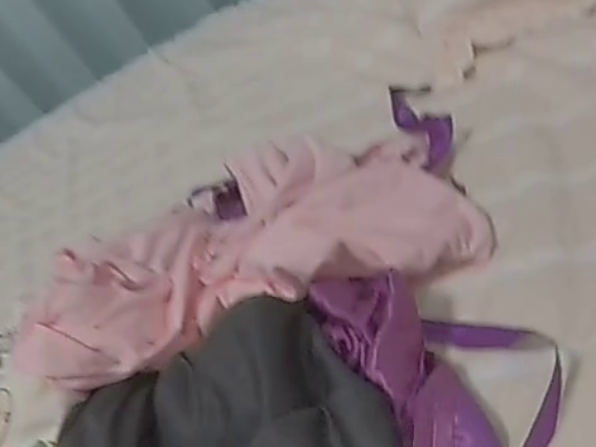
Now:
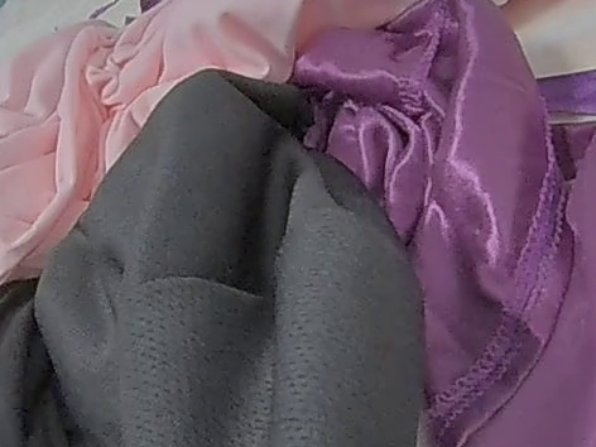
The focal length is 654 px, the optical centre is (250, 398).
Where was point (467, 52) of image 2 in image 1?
[386, 316]
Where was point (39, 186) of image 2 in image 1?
[159, 323]
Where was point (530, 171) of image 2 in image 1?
[410, 374]
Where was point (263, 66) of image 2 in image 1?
[293, 292]
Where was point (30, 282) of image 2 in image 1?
[149, 377]
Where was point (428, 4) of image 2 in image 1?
[380, 276]
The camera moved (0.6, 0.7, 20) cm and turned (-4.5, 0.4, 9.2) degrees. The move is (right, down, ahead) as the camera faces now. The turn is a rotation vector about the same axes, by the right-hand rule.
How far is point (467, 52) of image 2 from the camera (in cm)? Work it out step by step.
In image 1: (386, 316)
Lens distortion: too large to triangulate
Estimated depth: about 16.0 cm
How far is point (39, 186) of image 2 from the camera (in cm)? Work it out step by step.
In image 1: (159, 323)
Lens distortion: too large to triangulate
Estimated depth: about 23.2 cm
